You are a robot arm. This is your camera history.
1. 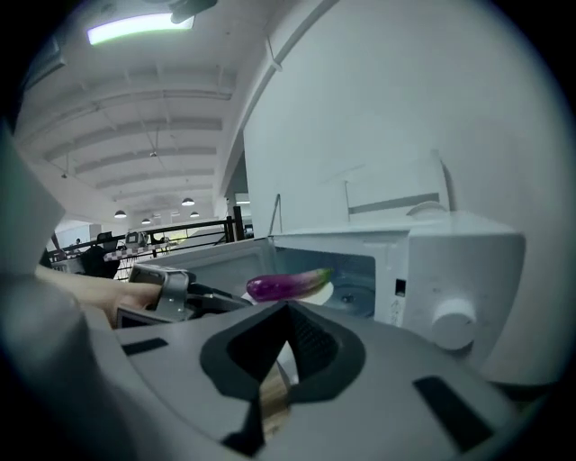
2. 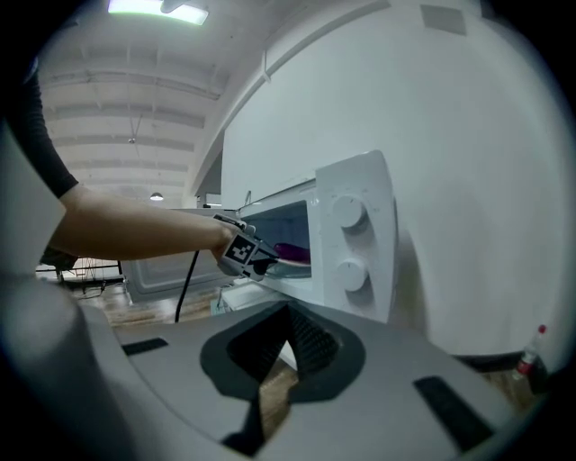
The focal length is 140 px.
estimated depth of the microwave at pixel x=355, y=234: 14.8 centimetres
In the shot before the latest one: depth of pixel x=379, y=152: 37.6 centimetres
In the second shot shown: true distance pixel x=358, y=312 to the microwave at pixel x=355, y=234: 10.0 centimetres
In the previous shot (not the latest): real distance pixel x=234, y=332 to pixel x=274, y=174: 107.1 centimetres
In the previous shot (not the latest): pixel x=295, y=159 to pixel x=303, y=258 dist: 61.7 centimetres
